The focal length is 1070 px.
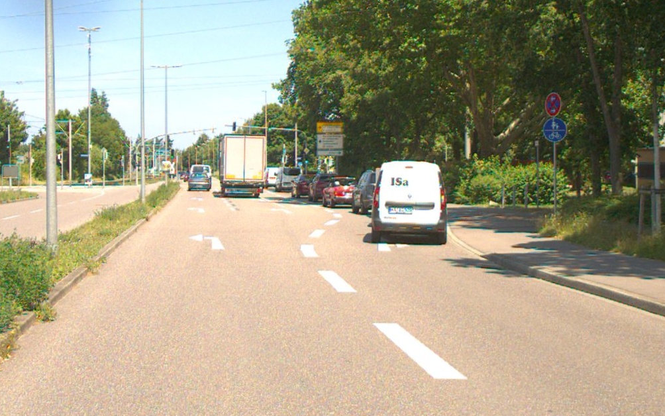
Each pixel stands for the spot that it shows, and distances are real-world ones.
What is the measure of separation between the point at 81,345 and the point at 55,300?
93.3 inches

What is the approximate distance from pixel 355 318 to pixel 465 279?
5.35 metres

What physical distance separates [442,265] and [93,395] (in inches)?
488

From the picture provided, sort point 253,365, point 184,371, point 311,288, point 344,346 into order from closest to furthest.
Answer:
point 184,371 < point 253,365 < point 344,346 < point 311,288

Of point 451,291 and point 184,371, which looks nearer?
point 184,371

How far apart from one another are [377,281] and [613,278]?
3.35 metres

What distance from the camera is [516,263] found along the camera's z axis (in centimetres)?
1891

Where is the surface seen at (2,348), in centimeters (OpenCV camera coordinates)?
(-269, 110, 857)

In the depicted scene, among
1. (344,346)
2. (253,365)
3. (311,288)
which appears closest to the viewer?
(253,365)

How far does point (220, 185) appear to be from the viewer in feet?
244

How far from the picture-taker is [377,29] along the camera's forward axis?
1980 inches

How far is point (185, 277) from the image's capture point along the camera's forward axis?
15.8 m

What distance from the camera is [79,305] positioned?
1225cm

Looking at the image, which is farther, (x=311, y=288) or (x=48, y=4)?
(x=48, y=4)

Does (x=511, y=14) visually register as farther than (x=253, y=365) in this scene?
Yes

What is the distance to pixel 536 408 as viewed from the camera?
7386 millimetres

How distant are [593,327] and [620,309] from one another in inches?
73.8

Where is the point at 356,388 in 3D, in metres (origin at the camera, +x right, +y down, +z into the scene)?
(0.16, 1.25, 7.89)

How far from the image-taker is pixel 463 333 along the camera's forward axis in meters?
10.8

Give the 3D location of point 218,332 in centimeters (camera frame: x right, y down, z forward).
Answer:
(-112, 116, 1048)

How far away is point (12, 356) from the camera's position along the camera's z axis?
864 centimetres

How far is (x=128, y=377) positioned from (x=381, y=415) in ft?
7.10

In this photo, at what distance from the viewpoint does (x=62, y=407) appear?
6986mm
